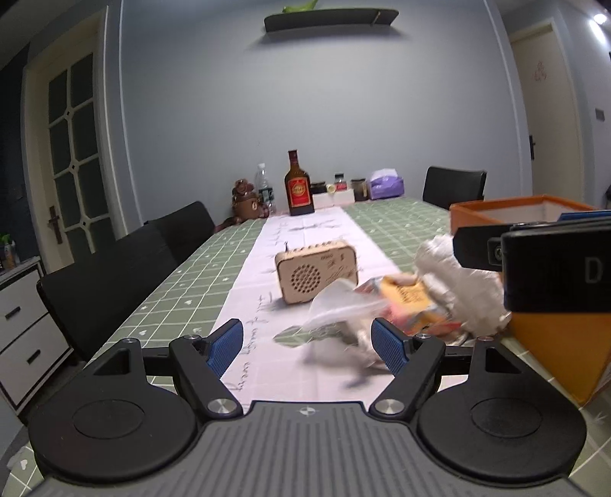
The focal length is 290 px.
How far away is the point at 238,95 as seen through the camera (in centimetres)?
110.0

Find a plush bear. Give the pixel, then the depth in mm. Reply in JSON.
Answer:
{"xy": [247, 198], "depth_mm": 1146}

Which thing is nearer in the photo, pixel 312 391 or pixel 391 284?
pixel 312 391

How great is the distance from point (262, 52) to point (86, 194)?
1.26 meters

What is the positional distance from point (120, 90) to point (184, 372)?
157.6 cm

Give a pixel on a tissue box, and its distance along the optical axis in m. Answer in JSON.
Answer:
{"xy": [385, 185], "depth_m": 1.158}

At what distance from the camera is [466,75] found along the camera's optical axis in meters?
1.08

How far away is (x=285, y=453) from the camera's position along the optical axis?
0.05m

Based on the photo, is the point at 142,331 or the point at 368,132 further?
the point at 368,132

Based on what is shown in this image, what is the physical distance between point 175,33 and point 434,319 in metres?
1.55

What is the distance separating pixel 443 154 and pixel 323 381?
1.31m

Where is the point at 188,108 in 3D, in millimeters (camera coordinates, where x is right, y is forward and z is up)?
(-539, 1104, 669)

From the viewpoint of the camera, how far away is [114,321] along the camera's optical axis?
420mm

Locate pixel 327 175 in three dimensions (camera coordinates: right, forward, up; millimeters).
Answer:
(91, 1229, 352)

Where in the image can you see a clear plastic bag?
(340, 305)

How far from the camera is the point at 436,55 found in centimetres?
105.1

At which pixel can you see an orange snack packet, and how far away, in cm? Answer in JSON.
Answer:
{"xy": [408, 297], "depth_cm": 29.2}

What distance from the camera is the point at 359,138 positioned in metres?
1.18

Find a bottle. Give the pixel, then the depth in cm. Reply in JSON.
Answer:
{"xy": [299, 187], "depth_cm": 106.6}

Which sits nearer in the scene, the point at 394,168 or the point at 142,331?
the point at 142,331

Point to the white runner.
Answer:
(306, 233)

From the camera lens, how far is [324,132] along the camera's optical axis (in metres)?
1.17

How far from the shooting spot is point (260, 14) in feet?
3.18
